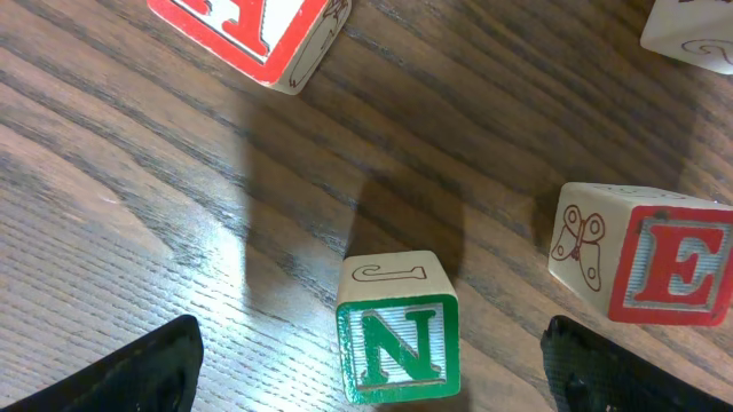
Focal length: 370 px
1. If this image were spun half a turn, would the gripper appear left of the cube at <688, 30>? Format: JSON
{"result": "no"}
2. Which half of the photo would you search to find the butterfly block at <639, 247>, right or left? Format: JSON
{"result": "right"}
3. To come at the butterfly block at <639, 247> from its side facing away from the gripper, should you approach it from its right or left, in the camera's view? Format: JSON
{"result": "right"}
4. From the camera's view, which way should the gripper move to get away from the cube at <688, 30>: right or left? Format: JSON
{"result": "left"}
